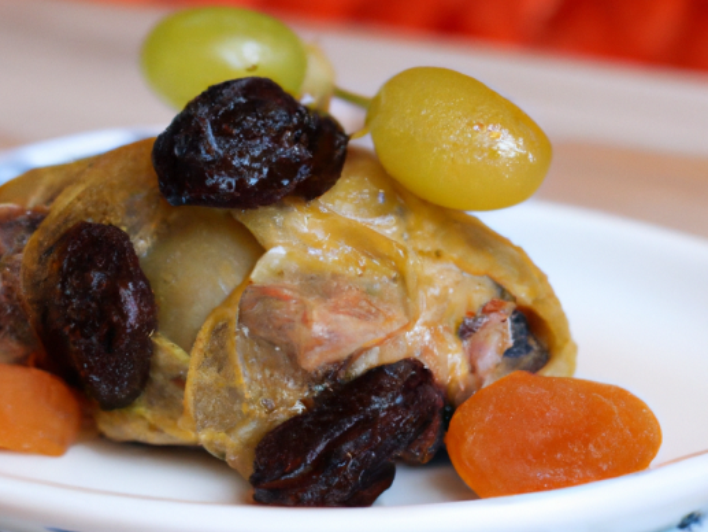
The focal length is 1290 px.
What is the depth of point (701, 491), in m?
0.194
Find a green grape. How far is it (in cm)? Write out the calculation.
Position in the image: (456, 140)
Edge pixels: (371, 102), (542, 180)
Span in the image = sqrt((542 - 371)**2 + (180 - 102)**2) = 188 px
Actual span ~ 3.3 cm
Depth = focal length * actual span / span in the image = 1290 * 3.3 / 188 = 22.6 cm
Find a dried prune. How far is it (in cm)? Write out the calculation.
Position in the image: (247, 148)
Edge pixels: (152, 155), (348, 139)
Span in the image = sqrt((348 - 152)**2 + (155 - 139)**2) = 197 px
Actual span ~ 3.3 cm
Depth = focal length * actual span / span in the image = 1290 * 3.3 / 197 = 21.6 cm
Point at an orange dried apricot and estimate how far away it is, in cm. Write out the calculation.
Position in the image: (549, 435)
Edge pixels: (445, 440), (659, 427)
Span in the image = sqrt((659 - 445)**2 + (440 - 427)**2) = 214 px
Actual span ~ 3.5 cm
Depth = focal length * actual span / span in the image = 1290 * 3.5 / 214 = 21.1 cm
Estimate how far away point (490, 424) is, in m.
0.213
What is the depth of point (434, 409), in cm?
22.2
